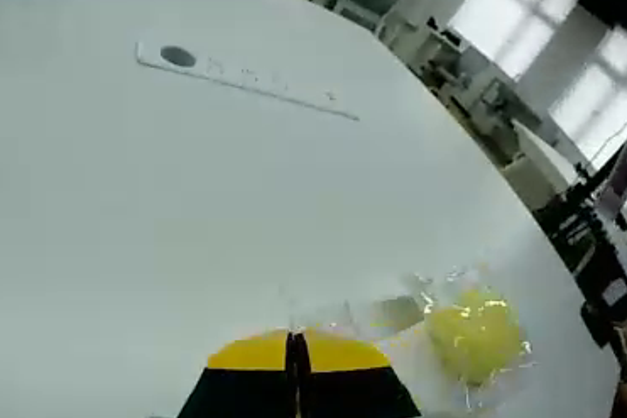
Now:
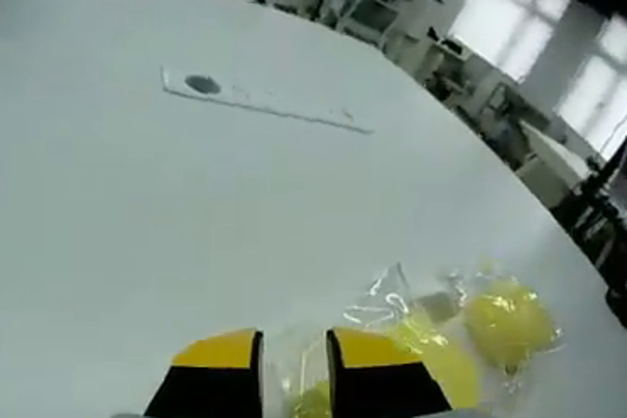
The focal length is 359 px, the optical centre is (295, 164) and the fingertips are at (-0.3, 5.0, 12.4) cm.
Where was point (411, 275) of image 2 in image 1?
[376, 276]
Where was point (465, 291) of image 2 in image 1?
[432, 298]
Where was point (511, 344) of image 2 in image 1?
[476, 358]
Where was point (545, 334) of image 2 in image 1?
[513, 350]
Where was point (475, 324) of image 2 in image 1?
[440, 334]
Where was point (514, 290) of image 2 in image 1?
[485, 301]
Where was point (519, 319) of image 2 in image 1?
[488, 333]
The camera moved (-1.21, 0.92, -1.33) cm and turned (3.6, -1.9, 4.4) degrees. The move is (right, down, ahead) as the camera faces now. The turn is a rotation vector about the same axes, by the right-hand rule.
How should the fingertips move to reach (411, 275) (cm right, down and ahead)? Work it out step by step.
In image 1: (376, 276)
Lens distortion: too large to triangulate
Depth ≈ 27.9 cm
Right of the camera ≈ 9.7 cm
Down from the camera ≈ 9.2 cm
From the fingertips = (right, down, depth) - fingertips = (9.7, 9.2, 27.9) - (-0.3, 5.0, 12.4) = (10.0, 4.2, 15.5) cm
Between the fingers? no
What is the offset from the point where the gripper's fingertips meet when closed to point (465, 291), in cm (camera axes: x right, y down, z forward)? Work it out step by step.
In image 1: (432, 298)
Lens distortion: too large to triangulate
Depth ≈ 28.9 cm
Right of the camera ≈ 15.6 cm
Down from the camera ≈ 11.7 cm
From the fingertips = (right, down, depth) - fingertips = (15.6, 11.7, 28.9) - (-0.3, 5.0, 12.4) = (15.9, 6.7, 16.5) cm
Between the fingers? no
